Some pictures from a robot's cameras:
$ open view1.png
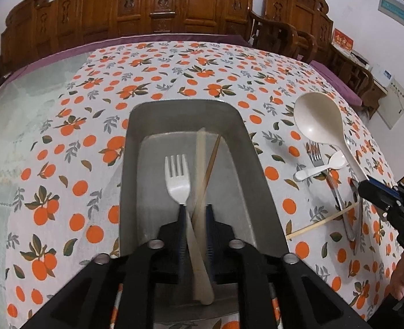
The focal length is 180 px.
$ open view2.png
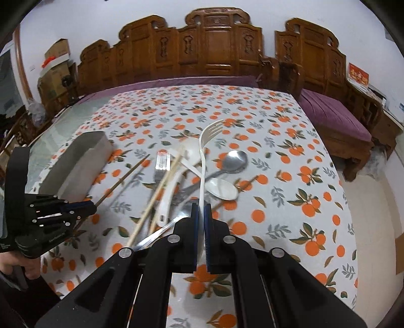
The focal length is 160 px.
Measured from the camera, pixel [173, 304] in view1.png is 12cm away.
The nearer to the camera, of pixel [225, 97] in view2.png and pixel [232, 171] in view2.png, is pixel [232, 171] in view2.png.
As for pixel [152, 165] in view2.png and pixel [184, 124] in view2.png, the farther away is pixel [184, 124] in view2.png.
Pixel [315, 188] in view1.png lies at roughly 22cm from the camera.
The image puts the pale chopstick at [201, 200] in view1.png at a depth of 18cm.
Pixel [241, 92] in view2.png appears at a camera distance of 53cm.
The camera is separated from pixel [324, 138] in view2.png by 64cm.
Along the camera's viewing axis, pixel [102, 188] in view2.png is 26cm out.
